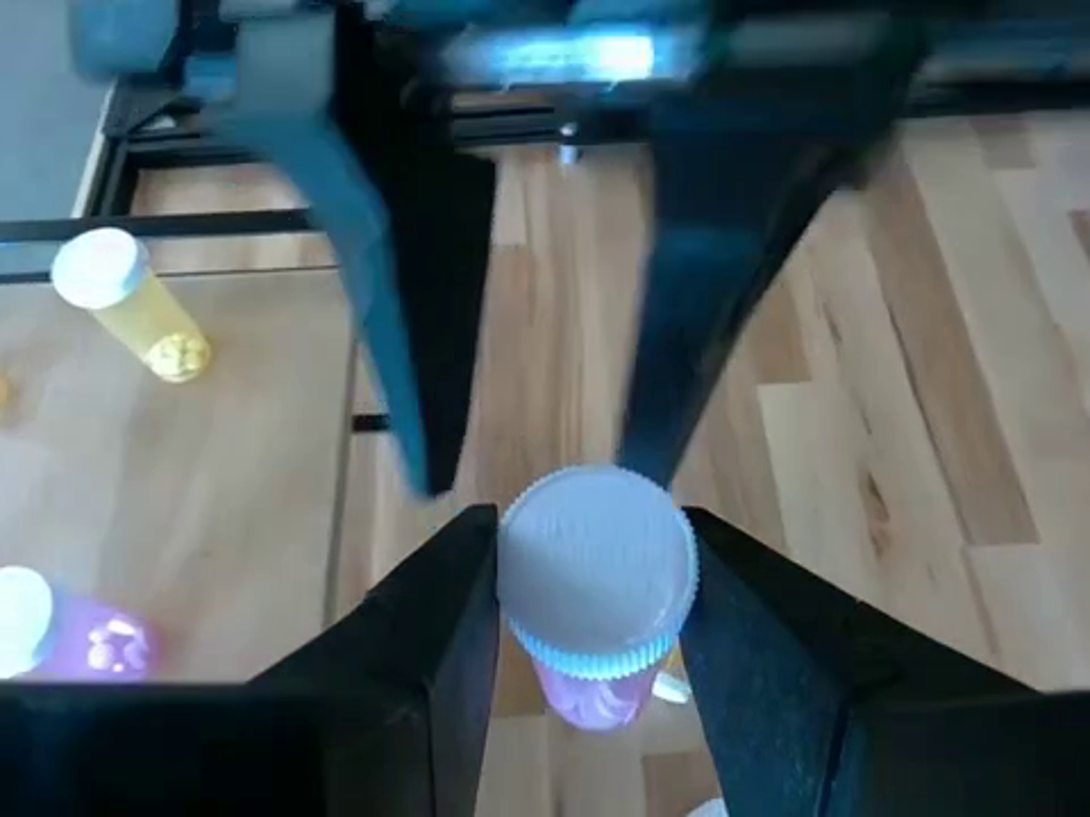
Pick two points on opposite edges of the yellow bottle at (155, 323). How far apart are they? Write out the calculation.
Real span: about 6.2 cm
Edge pixels: (72, 241), (201, 369)
Span in the image = sqrt((201 - 72)^2 + (369 - 241)^2) = 182 px
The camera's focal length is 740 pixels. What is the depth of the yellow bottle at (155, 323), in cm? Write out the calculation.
Distance = focal length * real span / span in the image = 740 * 6.2 / 182 = 25.2 cm
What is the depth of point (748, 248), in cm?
13.4
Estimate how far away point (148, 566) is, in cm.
24.7
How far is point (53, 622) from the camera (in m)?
0.19
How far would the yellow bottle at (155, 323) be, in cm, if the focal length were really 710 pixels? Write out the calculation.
Distance = focal length * real span / span in the image = 710 * 6.2 / 182 = 24.2 cm
